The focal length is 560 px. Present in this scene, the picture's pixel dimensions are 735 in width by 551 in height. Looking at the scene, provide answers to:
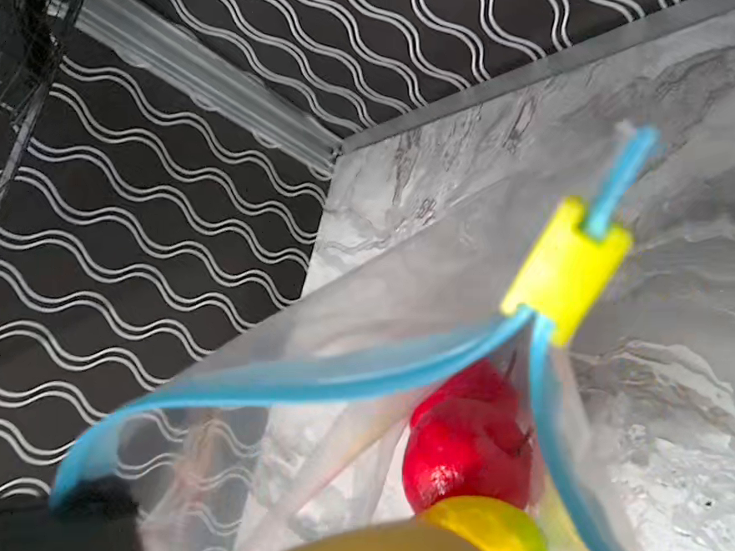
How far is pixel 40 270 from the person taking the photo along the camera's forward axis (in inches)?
20.42

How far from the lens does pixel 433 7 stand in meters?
0.464

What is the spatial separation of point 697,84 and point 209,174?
0.471 m

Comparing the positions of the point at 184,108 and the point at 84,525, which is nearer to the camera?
the point at 84,525

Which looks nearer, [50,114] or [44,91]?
[44,91]

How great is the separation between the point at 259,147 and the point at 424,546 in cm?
62.9

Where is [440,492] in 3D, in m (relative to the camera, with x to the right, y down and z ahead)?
(0.032, 0.089, 0.239)

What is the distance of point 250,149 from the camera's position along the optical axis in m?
0.659

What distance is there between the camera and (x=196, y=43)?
590 mm

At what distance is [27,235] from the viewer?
0.515 m

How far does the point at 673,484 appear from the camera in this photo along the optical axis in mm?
266

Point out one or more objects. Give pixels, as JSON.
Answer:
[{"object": "yellow slider", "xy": [566, 273]}]

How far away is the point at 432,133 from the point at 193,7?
25.5cm

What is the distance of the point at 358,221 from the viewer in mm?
568

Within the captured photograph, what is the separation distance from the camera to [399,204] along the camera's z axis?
0.521 meters

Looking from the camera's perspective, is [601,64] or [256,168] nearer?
[601,64]

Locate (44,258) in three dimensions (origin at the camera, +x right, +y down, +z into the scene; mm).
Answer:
(-295, -13, 522)

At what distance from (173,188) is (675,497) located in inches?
20.56
